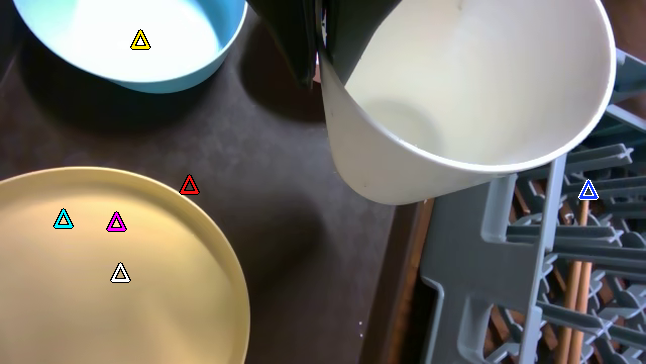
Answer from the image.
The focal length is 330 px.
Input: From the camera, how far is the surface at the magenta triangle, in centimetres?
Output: Approximately 20.5 centimetres.
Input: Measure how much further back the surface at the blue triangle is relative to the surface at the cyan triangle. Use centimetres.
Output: The surface at the blue triangle is 6.8 centimetres farther back.
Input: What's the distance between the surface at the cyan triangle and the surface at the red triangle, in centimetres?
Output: I get 7.5 centimetres.
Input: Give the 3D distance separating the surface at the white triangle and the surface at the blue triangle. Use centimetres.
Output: Around 35.3 centimetres.
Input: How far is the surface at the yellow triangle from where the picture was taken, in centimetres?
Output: 22.0 centimetres from the camera.
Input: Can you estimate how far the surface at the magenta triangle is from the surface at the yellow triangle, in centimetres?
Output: Just about 12.3 centimetres.
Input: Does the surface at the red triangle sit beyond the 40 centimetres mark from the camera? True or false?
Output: false
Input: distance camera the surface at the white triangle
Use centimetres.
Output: Roughly 20.3 centimetres from the viewpoint.
